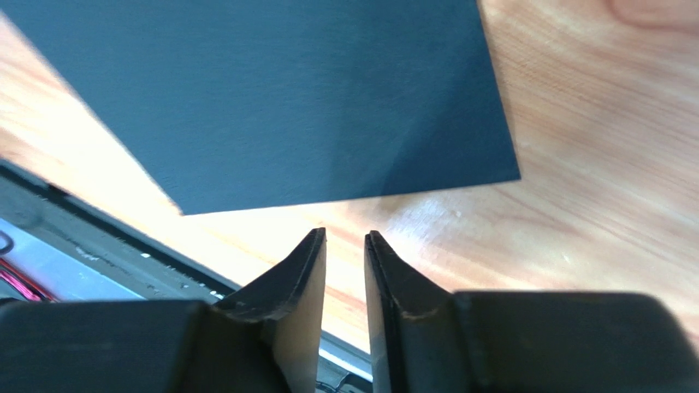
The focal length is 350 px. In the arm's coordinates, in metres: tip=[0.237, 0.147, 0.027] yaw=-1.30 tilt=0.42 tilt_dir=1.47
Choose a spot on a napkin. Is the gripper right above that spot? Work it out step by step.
Napkin: at (271, 98)
Spot straight below the gripper: (356, 213)
Error right in the image ≈ -0.033 m
Error up in the image ≈ 0.052 m
Image right, in the arm's axes = (cos(yaw), sin(yaw)) = (cos(-1.30), sin(-1.30)) = (0.267, -0.964)
Image up, in the arm's axes = (-sin(yaw), cos(yaw)) = (0.964, 0.267)
Move = error right × image right + error up × image up = -0.033 × (0.267, -0.964) + 0.052 × (0.964, 0.267) = (0.041, 0.046) m
Goal = tip + move = (0.237, 0.147) + (0.041, 0.046) = (0.278, 0.193) m
Distance to move = √(0.041² + 0.046²) = 0.062 m
Lined up (within 0.02 m)? 0.062 ≥ 0.02, so no
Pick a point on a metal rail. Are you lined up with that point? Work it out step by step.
Metal rail: at (73, 245)
Spot straight below the gripper: (356, 213)
Error right in the image ≈ -0.327 m
Error up in the image ≈ -0.175 m
Image right, in the arm's axes = (cos(yaw), sin(yaw)) = (cos(-1.30), sin(-1.30)) = (0.267, -0.964)
Image up, in the arm's axes = (-sin(yaw), cos(yaw)) = (0.964, 0.267)
Move = error right × image right + error up × image up = -0.327 × (0.267, -0.964) + (-0.175) × (0.964, 0.267) = (-0.256, 0.269) m
Goal = tip + move = (0.237, 0.147) + (-0.256, 0.269) = (-0.019, 0.416) m
Distance to move = √((-0.256)² + 0.269²) = 0.371 m
Lined up (within 0.02 m)? 0.371 ≥ 0.02, so no
